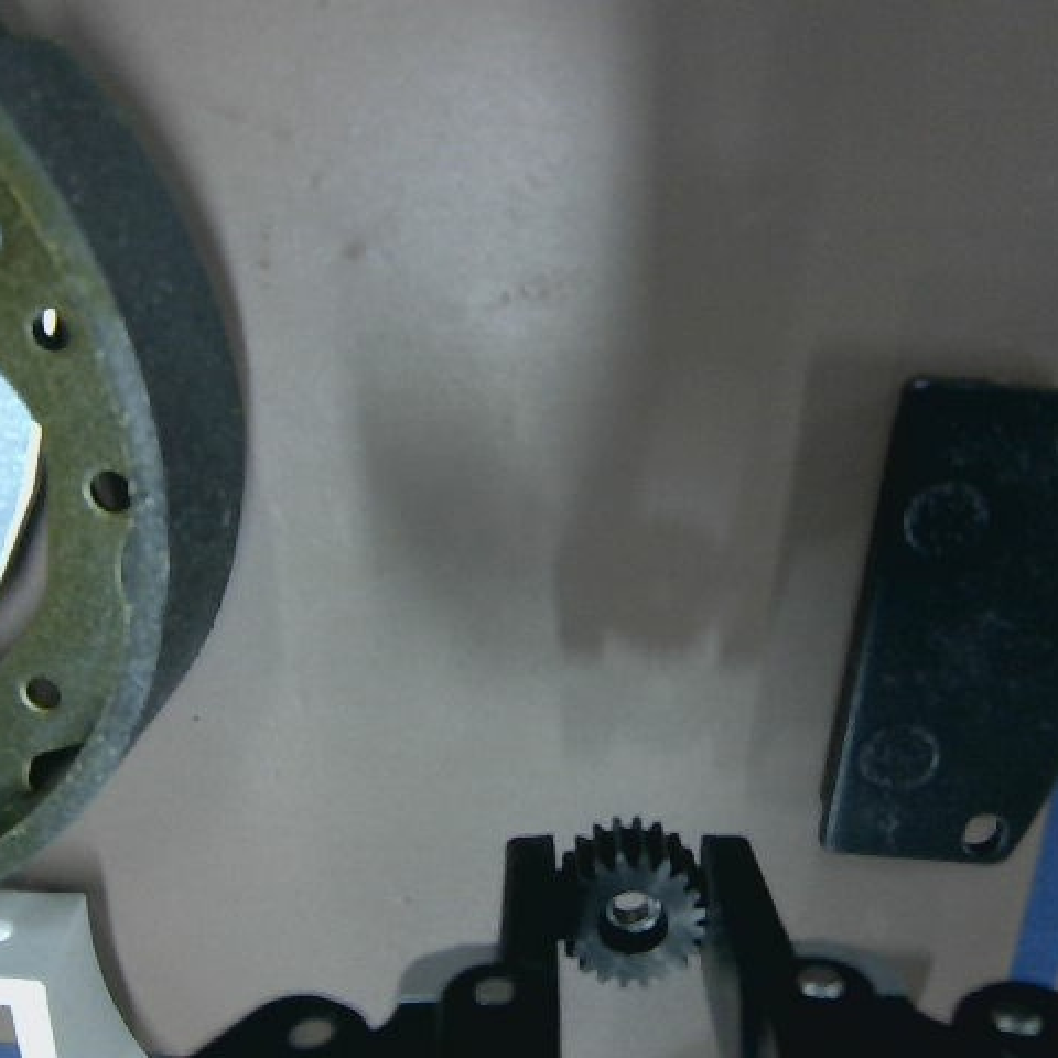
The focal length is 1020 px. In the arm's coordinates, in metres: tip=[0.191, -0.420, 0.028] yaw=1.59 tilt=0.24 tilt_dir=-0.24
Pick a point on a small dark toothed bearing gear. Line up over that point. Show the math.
Small dark toothed bearing gear: pixel (638, 926)
Where the gripper would land: (627, 899)
Error right in the image ≈ 0.001 m
Error up in the image ≈ -0.001 m
Image right, in the arm's axes = (cos(yaw), sin(yaw)) = (cos(1.59), sin(1.59)) = (-0.019, 1.000)
Image up, in the arm's axes = (-sin(yaw), cos(yaw)) = (-1.000, -0.019)
Move = error right × image right + error up × image up = 0.001 × (-0.019, 1.000) + (-0.001) × (-1.000, -0.019) = (0.001, 0.001) m
New position = tip + move = (0.191, -0.420) + (0.001, 0.001) = (0.192, -0.419) m
Distance to move = √(0.001² + 0.001²) = 0.001 m
Already lined up (within 0.02 m)? 0.001 < 0.02, so yes
